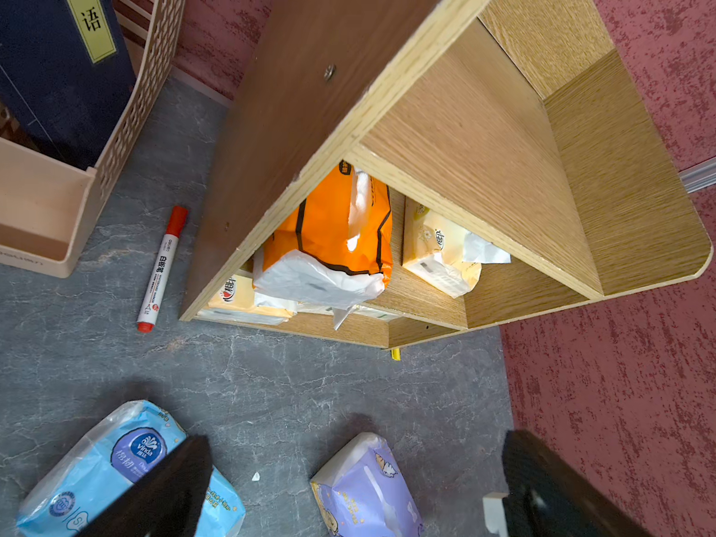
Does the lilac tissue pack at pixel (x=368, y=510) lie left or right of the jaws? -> right
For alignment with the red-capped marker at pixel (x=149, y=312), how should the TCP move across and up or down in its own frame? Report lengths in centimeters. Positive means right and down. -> (-22.0, 9.4)
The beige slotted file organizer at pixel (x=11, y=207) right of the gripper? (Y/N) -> N
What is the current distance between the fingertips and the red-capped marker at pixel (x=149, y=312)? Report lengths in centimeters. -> 31.9
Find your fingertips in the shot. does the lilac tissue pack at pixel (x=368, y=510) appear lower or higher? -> lower
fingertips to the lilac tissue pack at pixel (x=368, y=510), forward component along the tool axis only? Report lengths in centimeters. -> 14.1
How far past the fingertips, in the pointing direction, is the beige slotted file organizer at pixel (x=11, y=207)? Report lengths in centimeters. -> 22.3
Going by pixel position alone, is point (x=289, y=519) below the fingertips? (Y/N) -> Y
